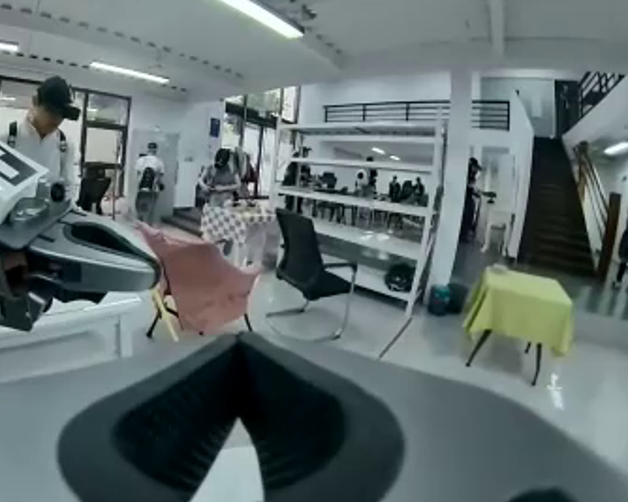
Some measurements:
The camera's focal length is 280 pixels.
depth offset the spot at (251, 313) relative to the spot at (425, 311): -0.62 m.
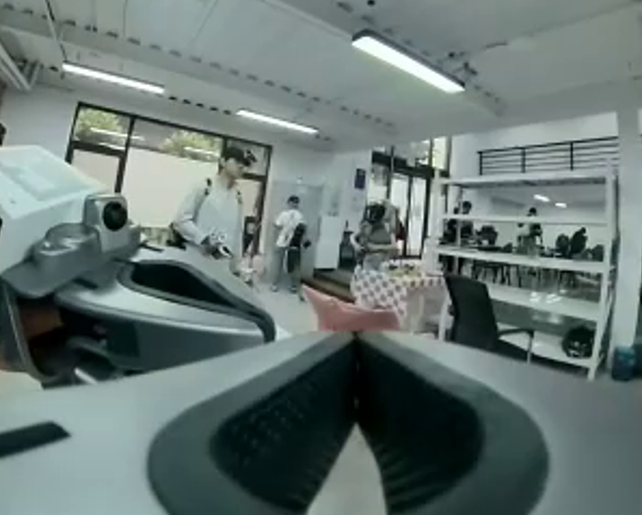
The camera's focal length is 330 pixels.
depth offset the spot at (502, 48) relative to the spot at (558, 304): -0.90 m.
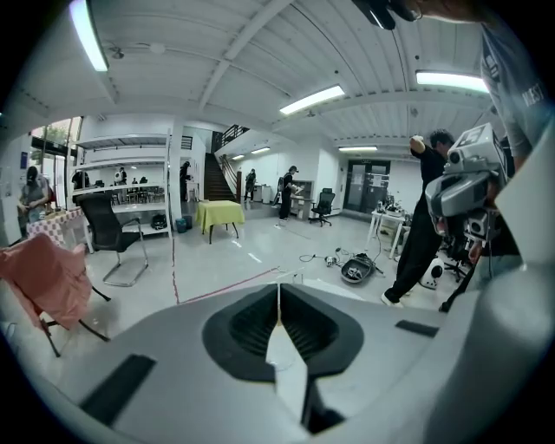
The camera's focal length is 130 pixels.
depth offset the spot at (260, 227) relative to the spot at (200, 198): -1.20 m.
